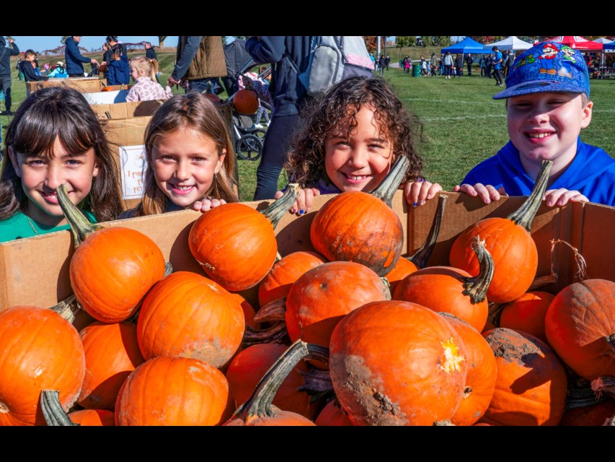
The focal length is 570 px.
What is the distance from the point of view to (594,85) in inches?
1242

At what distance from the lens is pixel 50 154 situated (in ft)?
9.23

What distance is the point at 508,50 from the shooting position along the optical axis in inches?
1913

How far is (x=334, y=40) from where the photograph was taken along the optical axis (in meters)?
4.87

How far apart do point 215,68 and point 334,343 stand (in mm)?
7740

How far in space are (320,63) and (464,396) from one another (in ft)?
12.7

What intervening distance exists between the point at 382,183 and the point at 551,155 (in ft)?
3.49

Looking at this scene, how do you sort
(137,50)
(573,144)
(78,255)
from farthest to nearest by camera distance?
(137,50) → (573,144) → (78,255)

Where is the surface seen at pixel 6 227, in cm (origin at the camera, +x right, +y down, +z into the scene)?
(-147, -2, 279)

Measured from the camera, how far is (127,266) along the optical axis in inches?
76.5

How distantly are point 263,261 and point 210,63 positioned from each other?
6986 millimetres

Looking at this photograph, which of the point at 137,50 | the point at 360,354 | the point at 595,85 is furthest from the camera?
the point at 137,50

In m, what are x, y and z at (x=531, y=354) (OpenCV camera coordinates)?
(0.72, 0.39, 1.80)

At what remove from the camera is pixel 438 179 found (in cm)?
845

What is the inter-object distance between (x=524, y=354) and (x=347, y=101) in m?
1.86

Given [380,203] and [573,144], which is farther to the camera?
[573,144]

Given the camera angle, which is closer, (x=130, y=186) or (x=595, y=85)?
(x=130, y=186)

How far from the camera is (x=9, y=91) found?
61.2 ft

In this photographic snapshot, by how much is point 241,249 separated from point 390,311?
769 mm

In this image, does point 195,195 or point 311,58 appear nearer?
point 195,195

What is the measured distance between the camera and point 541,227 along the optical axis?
7.91ft

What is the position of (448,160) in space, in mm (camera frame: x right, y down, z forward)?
(2497, -1248, 10039)

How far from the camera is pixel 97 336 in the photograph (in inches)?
76.2
